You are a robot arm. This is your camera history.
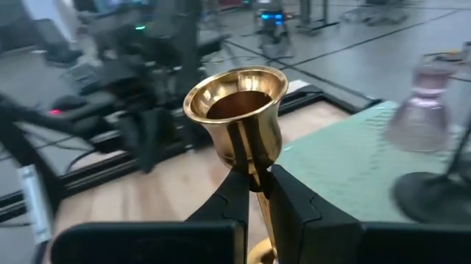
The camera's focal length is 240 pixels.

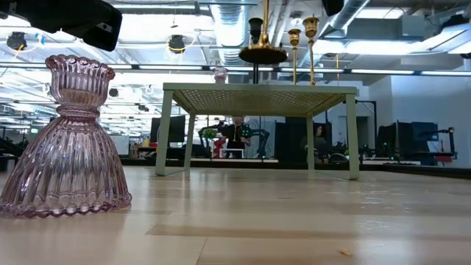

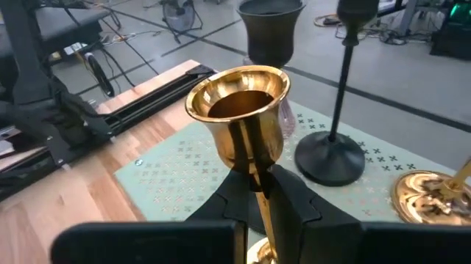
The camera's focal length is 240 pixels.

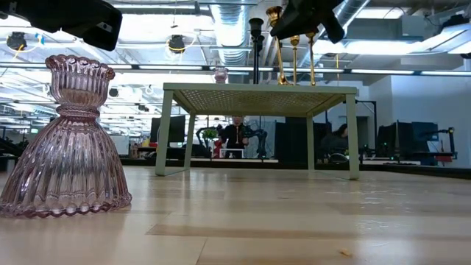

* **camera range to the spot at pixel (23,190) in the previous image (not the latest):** 18.9 inches
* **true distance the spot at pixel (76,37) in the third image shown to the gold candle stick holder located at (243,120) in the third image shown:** 42.5 inches
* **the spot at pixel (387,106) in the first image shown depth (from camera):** 14.4 inches
